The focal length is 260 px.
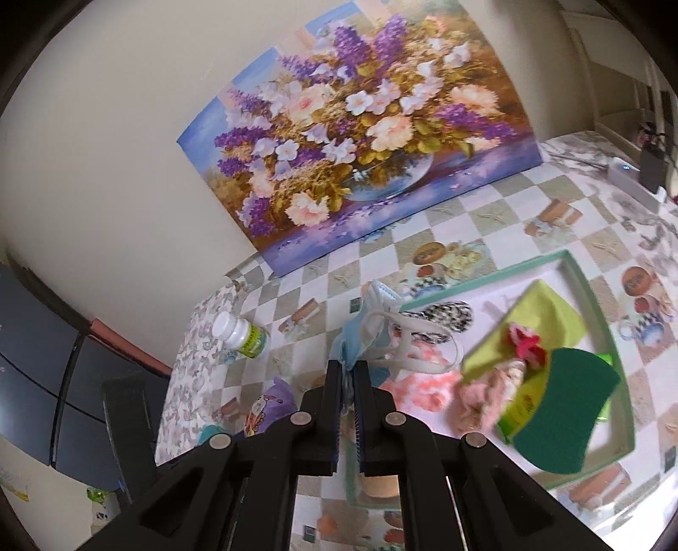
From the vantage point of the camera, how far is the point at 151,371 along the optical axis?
51.26 inches

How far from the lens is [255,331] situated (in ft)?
1.435

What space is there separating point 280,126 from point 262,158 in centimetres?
7.0

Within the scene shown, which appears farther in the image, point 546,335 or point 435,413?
point 435,413

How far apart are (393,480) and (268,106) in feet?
1.817

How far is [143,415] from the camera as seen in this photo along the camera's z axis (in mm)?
96

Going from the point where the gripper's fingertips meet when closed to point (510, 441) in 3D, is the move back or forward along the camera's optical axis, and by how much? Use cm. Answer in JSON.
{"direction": "forward", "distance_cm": 3.2}

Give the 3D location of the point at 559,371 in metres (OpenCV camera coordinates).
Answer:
(0.171, 0.058, 0.147)

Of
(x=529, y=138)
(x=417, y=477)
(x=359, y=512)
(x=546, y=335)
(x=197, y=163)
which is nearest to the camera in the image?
(x=417, y=477)

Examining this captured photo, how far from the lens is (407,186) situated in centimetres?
40.0

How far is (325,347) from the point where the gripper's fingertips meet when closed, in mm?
261

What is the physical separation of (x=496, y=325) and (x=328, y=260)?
332mm

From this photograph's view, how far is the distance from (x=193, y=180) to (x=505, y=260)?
2.124 ft

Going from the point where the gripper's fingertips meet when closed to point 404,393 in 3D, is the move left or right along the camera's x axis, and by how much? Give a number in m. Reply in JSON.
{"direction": "right", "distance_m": 0.057}

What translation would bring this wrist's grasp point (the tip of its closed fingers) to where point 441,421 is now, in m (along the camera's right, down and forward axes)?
(0.100, 0.090, 0.105)

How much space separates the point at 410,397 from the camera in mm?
234

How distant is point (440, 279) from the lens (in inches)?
13.06

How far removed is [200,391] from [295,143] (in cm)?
57.3

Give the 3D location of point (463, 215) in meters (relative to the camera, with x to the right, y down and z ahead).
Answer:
(0.187, -0.129, 0.361)

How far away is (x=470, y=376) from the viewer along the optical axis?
0.784 feet

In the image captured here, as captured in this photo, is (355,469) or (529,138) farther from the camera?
(529,138)

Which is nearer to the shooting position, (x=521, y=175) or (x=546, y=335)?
(x=546, y=335)

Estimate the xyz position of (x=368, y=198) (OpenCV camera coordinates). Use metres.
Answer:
(0.044, -0.172, 0.426)

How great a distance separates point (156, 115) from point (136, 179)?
19.7 cm

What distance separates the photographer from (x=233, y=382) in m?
0.470

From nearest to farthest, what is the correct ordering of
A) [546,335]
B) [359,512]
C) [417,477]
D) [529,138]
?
1. [417,477]
2. [546,335]
3. [359,512]
4. [529,138]

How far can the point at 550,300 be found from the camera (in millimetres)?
210
